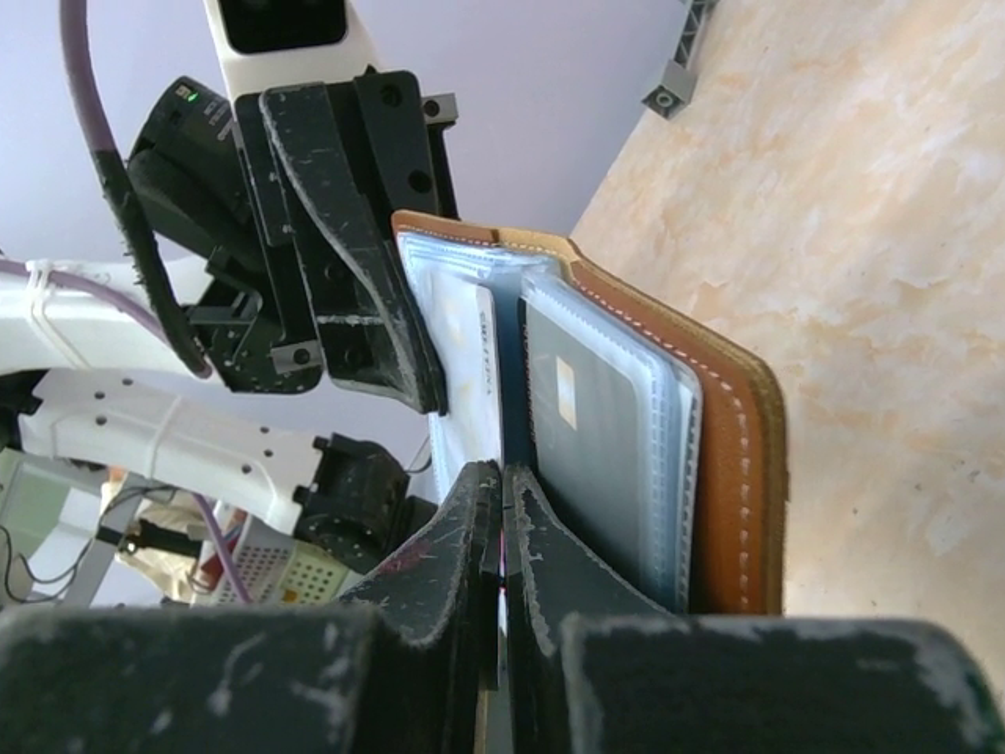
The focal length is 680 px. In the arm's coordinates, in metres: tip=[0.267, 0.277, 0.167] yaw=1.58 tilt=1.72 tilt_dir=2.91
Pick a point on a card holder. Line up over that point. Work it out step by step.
Card holder: pixel (743, 428)
Spot straight below the gripper: (957, 693)
Offset right in the picture ≈ 0.059 m (measured in the arm's xy plane; from this camera angle, the point appears left of the landing spot)
Offset up in the picture ≈ -0.051 m (measured in the arm's xy plane; from this camera angle, the point appears above the landing spot)
Picture right, in the arm's axes = (cos(yaw), sin(yaw)) = (cos(1.58), sin(1.58)) = (-0.009, 1.000)
Picture up, in the arm's axes = (-sin(yaw), cos(yaw)) = (-1.000, -0.009)
Move = offset right * picture right + offset up * picture up = 0.059 * (-0.009, 1.000) + (-0.051) * (-1.000, -0.009) = (0.050, 0.059) m
Goal = tip + move = (0.267, 0.277) + (0.050, 0.059) = (0.317, 0.336) m
Distance to move = sqrt(0.050^2 + 0.059^2) = 0.077 m
Lined up to begin with (within 0.02 m)? 0.077 >= 0.02, so no
